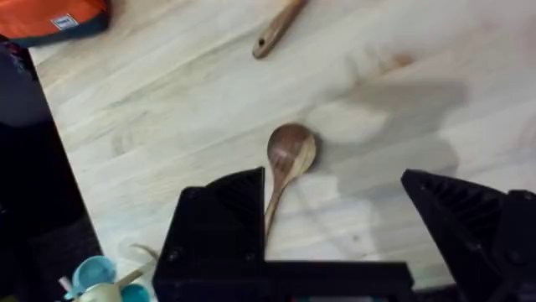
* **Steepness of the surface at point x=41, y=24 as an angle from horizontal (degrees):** 66 degrees
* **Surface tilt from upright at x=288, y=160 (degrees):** 78 degrees
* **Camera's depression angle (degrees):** 70 degrees
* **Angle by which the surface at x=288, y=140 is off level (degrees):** 10 degrees
